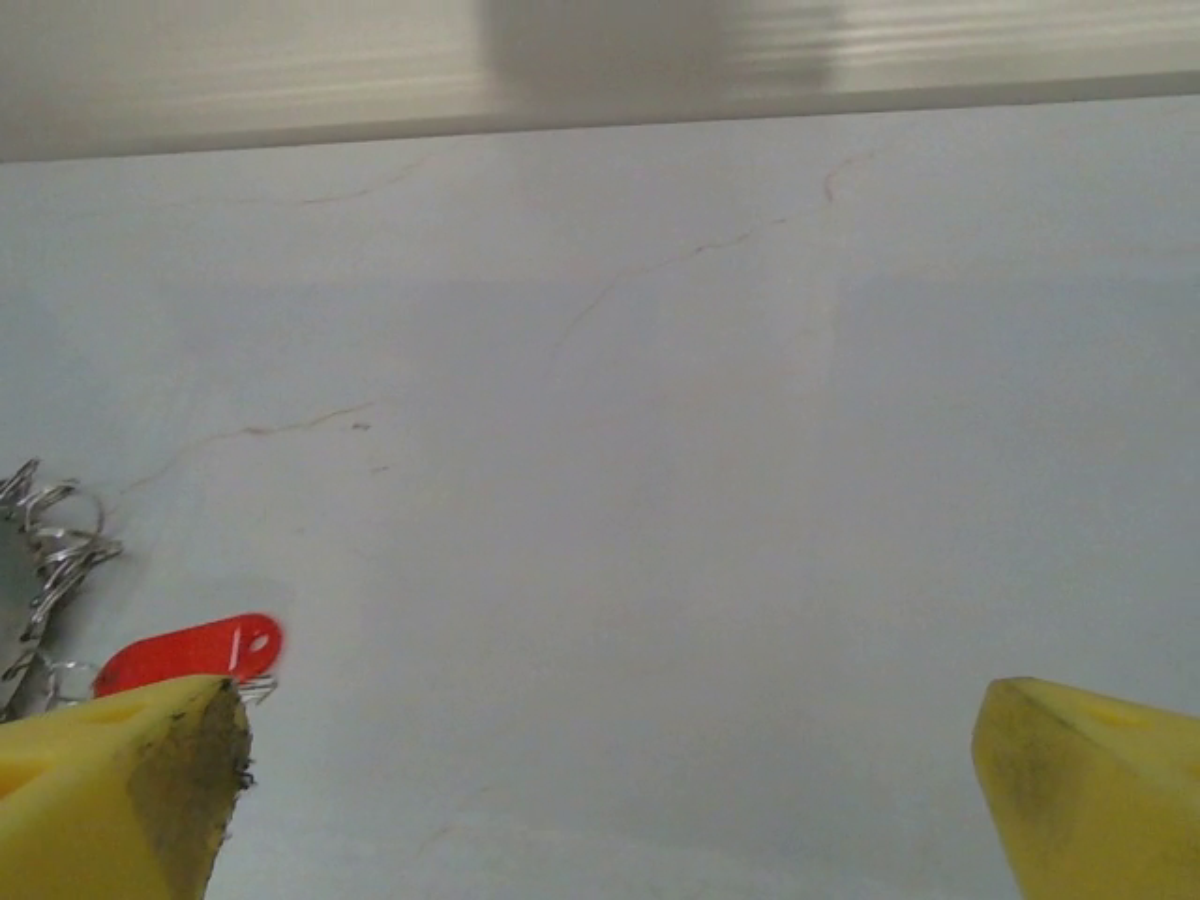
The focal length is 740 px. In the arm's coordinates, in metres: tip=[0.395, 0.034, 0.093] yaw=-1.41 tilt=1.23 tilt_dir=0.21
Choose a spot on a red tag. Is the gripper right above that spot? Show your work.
Red tag: at (239, 647)
Going straight down, the gripper lands at: (651, 880)
Offset right in the picture ≈ -0.112 m
Offset up in the picture ≈ 0.058 m
Picture right, in the arm's axes = (cos(yaw), sin(yaw)) = (cos(-1.41), sin(-1.41)) = (0.160, -0.987)
Picture up, in the arm's axes = (-sin(yaw), cos(yaw)) = (0.987, 0.160)
Move = offset right * picture right + offset up * picture up = -0.112 * (0.160, -0.987) + 0.058 * (0.987, 0.160) = (0.039, 0.120) m
New position = tip + move = (0.395, 0.034) + (0.039, 0.120) = (0.434, 0.154) m
Length of the move = sqrt(0.039^2 + 0.120^2) = 0.126 m
Lined up (within 0.02 m)? 0.126 >= 0.02, so no
